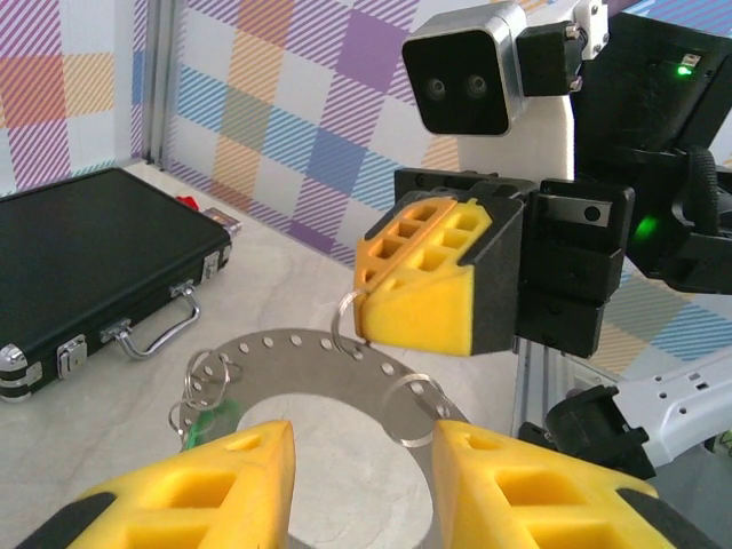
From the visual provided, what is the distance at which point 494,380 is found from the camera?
2.047 feet

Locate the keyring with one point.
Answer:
[335, 327]

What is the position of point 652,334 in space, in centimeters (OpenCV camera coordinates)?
(45.2, 9.0, 68.6)

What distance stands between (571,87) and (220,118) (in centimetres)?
72.8

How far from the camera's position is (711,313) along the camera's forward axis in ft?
2.112

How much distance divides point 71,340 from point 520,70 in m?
0.414

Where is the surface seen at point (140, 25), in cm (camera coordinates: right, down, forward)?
(-34.5, -39.4, 69.9)

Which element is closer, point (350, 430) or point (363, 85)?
point (350, 430)

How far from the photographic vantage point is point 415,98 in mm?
184

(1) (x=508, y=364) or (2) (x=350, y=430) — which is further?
(1) (x=508, y=364)

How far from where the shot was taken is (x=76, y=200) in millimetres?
527

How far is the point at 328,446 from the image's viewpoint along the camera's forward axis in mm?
455

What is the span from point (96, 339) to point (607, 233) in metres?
0.439

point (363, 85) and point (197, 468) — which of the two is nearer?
point (197, 468)

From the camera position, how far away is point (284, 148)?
76.4 centimetres

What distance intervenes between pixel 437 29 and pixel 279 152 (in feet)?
2.107

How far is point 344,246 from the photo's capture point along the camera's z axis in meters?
0.807

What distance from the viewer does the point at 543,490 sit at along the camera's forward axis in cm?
7.2
